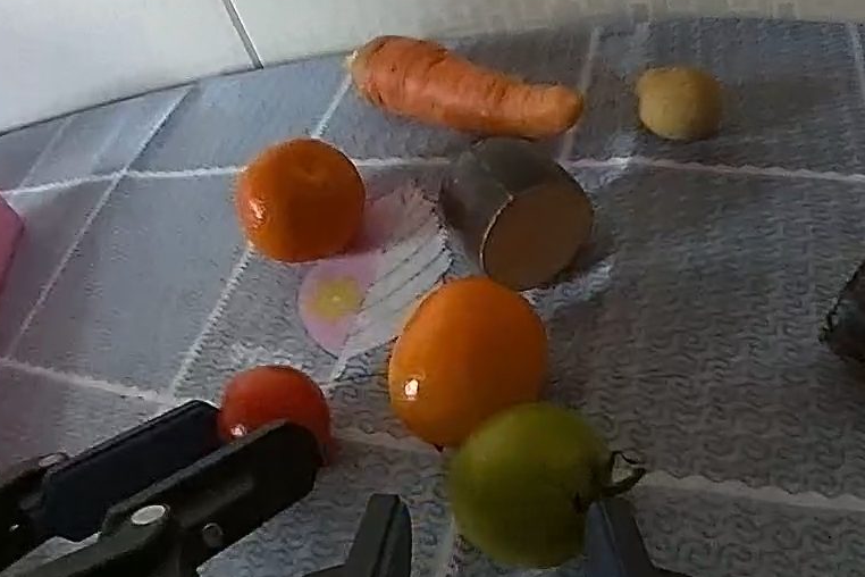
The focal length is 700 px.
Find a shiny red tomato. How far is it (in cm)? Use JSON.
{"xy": [268, 394], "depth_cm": 16.6}
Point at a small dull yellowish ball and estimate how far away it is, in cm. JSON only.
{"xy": [678, 101], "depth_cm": 20.6}
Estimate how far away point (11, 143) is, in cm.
37.8
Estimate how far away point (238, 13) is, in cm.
31.2
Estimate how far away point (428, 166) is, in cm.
24.1
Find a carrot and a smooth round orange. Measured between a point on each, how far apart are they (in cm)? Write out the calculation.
Carrot: pixel (406, 76), depth ≈ 23.9 cm
Smooth round orange: pixel (469, 352), depth ≈ 15.3 cm
Gap across the image ≈ 10.0 cm
Depth gap = 23.9 - 15.3 = 8.6 cm
Straight-line distance = √(gap across the image² + depth gap²) = √(10.0² + 8.6²) = 13.2 cm
